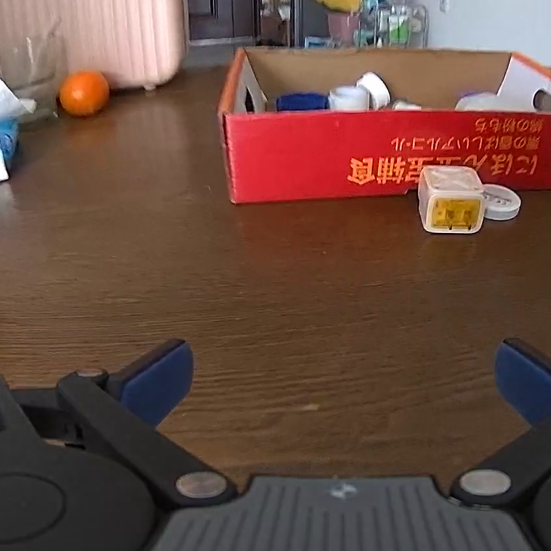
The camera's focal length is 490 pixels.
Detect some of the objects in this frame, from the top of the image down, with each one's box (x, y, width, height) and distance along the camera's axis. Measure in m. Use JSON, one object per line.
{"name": "orange fruit", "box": [59, 70, 51, 47], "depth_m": 0.507}
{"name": "small yellow-white box", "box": [419, 166, 66, 68], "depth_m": 0.311}
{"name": "white round lid", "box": [483, 184, 39, 37], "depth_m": 0.345}

